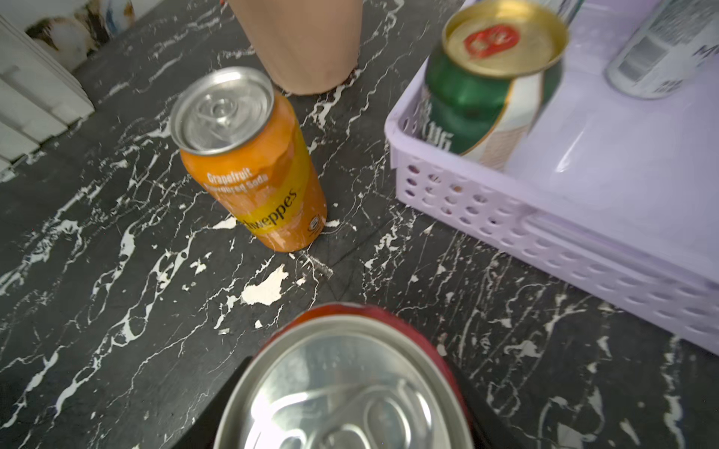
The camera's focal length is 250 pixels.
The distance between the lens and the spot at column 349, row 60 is 27.9 cm.
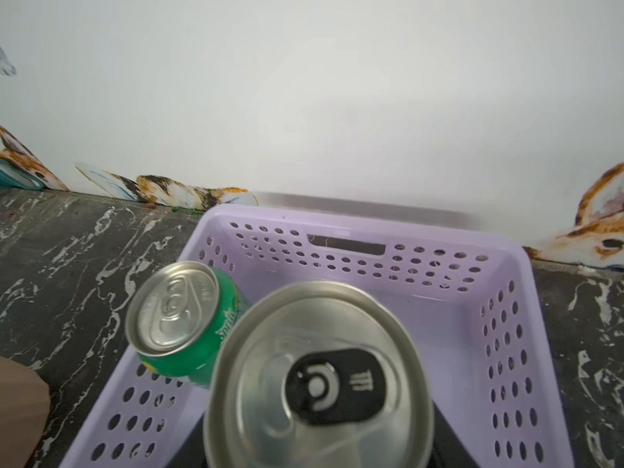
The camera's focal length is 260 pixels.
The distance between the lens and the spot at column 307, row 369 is 7.5 cm.
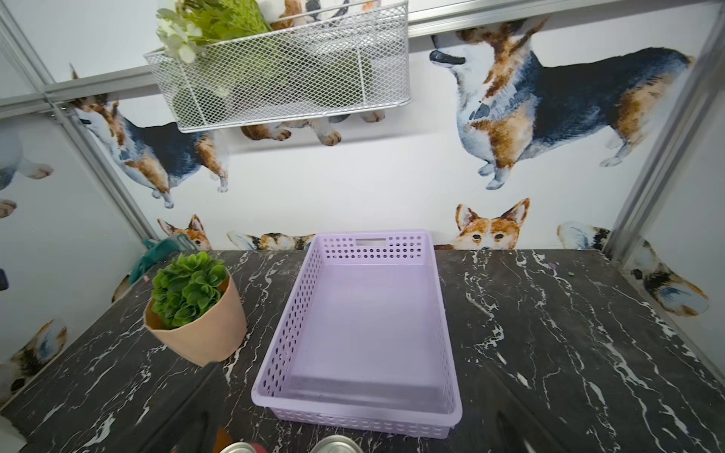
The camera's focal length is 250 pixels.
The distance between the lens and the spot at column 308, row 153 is 57.1 cm.
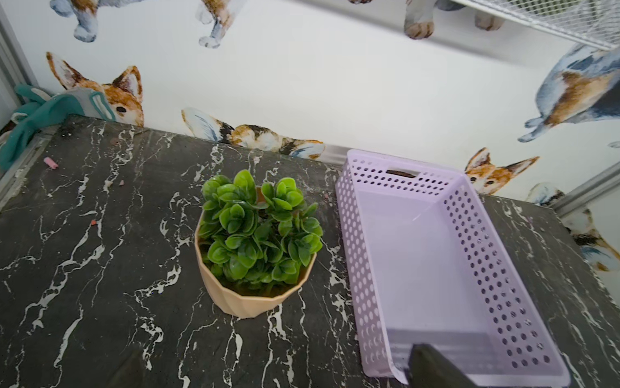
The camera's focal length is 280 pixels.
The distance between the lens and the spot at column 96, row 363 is 28.0 cm.
